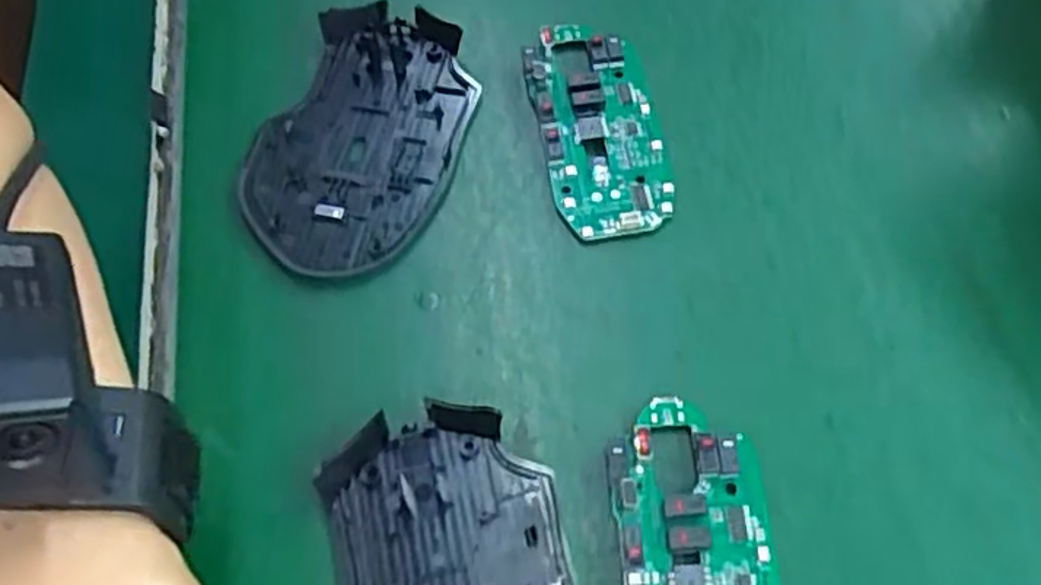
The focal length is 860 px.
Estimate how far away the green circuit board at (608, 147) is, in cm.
33.2
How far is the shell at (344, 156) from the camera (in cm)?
32.4
